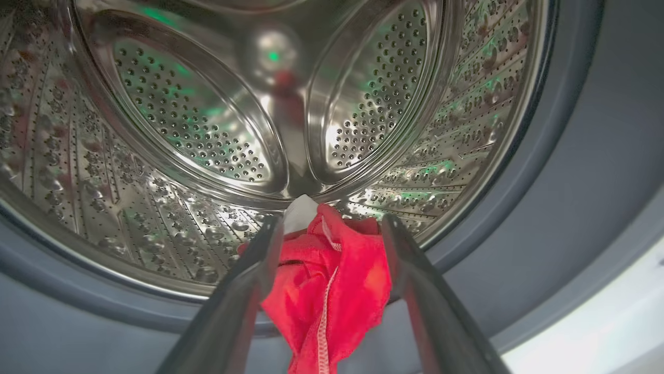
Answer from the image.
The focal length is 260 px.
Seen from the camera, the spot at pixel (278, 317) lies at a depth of 158 mm.
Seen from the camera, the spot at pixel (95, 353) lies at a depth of 151 mm.
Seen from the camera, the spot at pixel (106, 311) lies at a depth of 175 mm.
